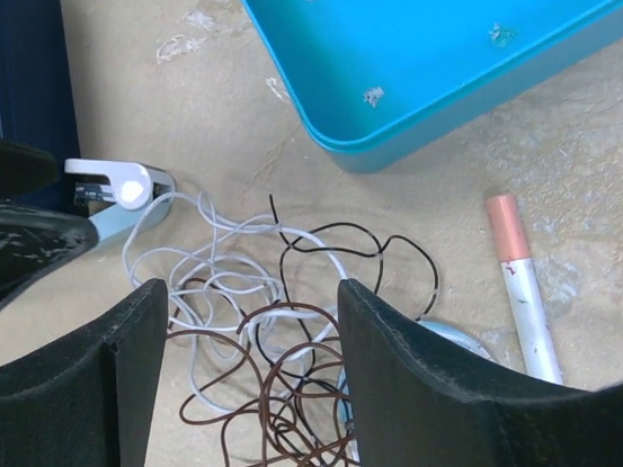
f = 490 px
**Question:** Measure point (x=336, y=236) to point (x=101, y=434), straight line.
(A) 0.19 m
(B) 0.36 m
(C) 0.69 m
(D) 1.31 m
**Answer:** (A)

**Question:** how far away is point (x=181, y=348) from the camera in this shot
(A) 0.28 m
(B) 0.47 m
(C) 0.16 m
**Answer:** (A)

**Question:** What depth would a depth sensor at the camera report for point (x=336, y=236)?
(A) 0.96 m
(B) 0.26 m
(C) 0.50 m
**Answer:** (B)

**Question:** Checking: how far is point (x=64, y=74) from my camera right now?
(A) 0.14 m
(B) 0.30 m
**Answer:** (B)

